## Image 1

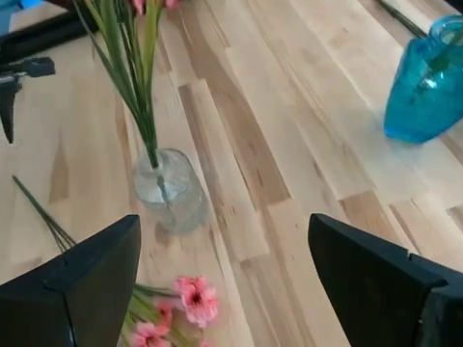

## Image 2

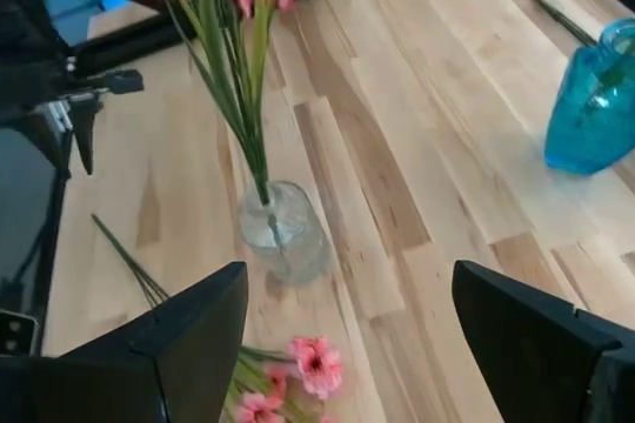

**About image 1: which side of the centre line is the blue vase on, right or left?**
right

